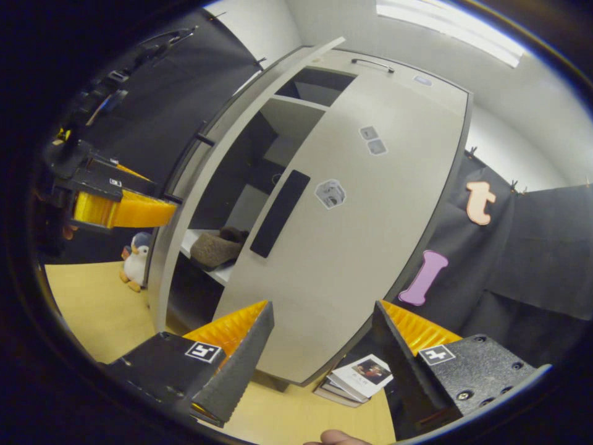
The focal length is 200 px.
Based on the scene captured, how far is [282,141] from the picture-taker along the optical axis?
0.677 metres

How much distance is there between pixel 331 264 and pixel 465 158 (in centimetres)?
102.9

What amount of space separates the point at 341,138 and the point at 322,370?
52.5cm

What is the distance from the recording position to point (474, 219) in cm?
66.0

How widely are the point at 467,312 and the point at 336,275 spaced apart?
958mm

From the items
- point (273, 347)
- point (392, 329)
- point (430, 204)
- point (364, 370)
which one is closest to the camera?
point (392, 329)

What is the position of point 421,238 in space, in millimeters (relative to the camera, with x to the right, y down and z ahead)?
(202, 29, 276)

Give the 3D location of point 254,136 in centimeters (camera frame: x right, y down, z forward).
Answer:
(-14.2, -30.5, 56.5)

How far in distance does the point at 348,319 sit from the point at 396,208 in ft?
0.757

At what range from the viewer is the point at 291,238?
0.316 m

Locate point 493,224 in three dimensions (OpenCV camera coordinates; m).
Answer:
(0.964, 0.003, 0.609)

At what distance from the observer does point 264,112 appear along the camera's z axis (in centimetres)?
50.5

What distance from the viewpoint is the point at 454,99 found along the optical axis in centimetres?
25.4

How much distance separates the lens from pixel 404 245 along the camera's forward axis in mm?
281

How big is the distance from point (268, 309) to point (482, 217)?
105.0cm

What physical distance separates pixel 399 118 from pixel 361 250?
28.8cm

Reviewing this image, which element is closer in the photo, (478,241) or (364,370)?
(364,370)

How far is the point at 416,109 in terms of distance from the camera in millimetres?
278

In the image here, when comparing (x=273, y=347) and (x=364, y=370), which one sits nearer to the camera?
(x=273, y=347)

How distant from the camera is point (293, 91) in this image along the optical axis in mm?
542

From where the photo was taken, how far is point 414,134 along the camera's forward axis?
27.8cm

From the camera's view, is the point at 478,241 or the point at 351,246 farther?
the point at 478,241

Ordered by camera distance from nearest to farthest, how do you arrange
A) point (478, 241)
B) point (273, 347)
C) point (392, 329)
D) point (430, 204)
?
point (392, 329) → point (430, 204) → point (273, 347) → point (478, 241)
